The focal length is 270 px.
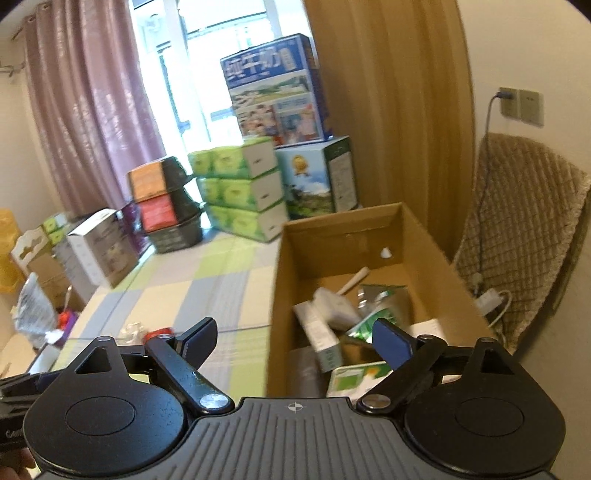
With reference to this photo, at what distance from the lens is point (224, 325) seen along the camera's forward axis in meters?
0.489

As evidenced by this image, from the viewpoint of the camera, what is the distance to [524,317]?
530 mm

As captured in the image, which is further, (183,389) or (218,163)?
(218,163)

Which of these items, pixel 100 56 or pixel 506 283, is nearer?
pixel 506 283

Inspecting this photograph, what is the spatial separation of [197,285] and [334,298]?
34.5 centimetres

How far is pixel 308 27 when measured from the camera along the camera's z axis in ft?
1.834

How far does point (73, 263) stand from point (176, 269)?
92.0cm

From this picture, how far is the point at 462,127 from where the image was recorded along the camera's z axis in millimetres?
721

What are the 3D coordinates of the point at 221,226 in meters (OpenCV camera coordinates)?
(-0.214, -0.085, 0.800)

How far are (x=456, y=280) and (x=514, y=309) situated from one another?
53.8cm

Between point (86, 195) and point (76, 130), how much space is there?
0.497 meters

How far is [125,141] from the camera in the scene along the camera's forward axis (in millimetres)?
1413

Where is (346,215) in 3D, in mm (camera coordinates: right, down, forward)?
(90, -68, 462)

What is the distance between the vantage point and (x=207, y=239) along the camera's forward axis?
31.33 inches

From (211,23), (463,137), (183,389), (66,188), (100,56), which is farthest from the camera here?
(211,23)

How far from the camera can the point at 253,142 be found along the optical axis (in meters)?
0.582

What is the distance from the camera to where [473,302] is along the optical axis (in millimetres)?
237
